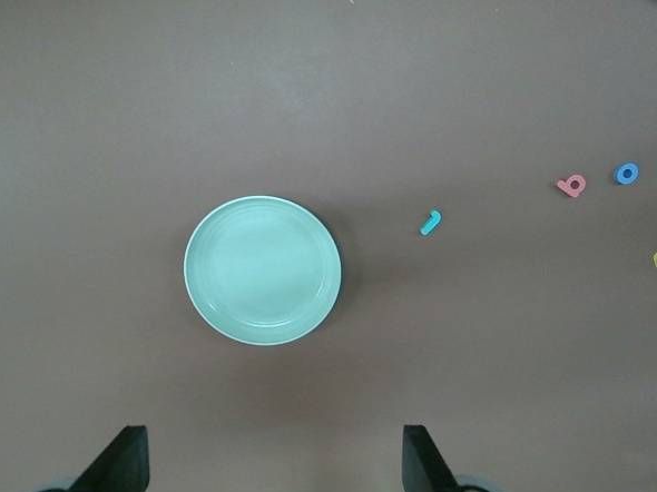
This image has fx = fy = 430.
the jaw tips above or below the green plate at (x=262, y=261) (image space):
below
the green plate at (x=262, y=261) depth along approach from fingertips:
16 in
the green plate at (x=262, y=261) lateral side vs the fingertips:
left
